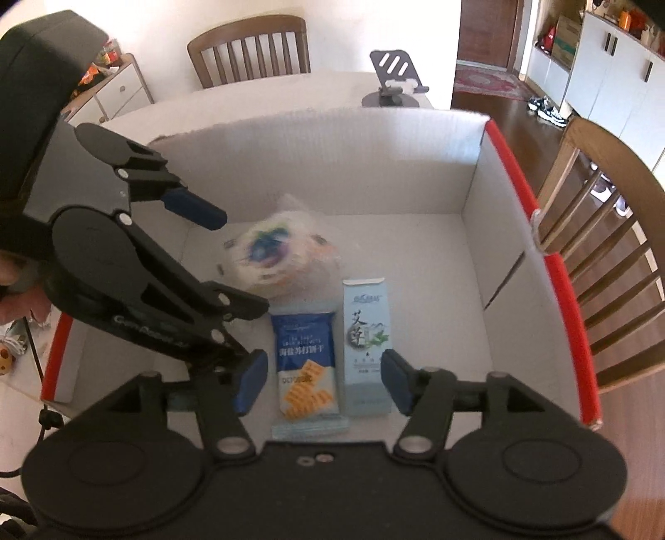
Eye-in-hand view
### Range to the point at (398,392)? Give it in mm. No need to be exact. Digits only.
105

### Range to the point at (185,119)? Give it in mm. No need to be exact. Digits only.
439

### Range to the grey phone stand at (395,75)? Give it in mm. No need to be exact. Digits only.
329

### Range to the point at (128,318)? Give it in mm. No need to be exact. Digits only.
97

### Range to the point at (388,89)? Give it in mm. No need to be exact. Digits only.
328

